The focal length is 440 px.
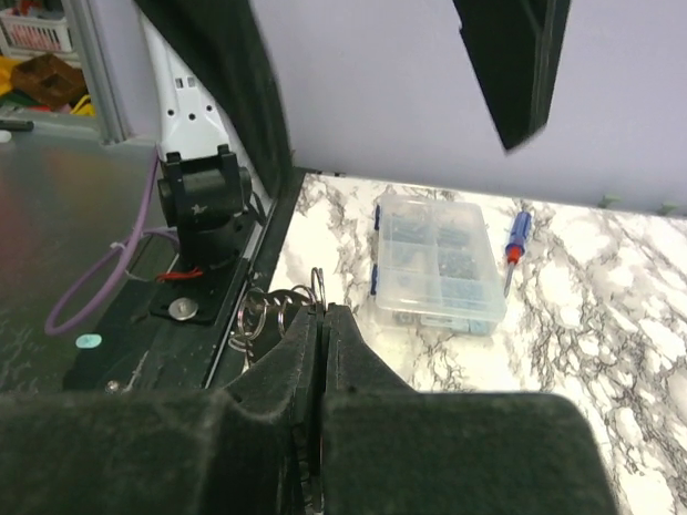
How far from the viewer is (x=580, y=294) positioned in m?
0.528

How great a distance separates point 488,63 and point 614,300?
1.635ft

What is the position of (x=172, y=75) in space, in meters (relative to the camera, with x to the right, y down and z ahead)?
(-0.151, -0.160, 0.381)

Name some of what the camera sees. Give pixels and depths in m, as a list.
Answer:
- slim blue-and-red screwdriver (518,240): 0.575 m

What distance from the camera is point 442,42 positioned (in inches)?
23.86

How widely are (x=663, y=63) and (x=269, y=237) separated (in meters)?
0.596

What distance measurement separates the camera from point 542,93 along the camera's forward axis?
0.122 m

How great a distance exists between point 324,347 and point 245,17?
0.253ft

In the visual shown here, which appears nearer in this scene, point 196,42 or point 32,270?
point 196,42

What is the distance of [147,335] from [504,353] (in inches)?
14.36

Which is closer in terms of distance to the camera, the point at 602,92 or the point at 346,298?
the point at 346,298

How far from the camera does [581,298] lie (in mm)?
523

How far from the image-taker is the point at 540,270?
556 millimetres

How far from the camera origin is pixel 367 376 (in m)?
0.084

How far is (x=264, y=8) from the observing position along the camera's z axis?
599 mm

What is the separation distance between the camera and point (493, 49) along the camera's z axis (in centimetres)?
13.0

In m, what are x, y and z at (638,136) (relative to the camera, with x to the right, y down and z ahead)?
(0.460, -0.188, 0.665)
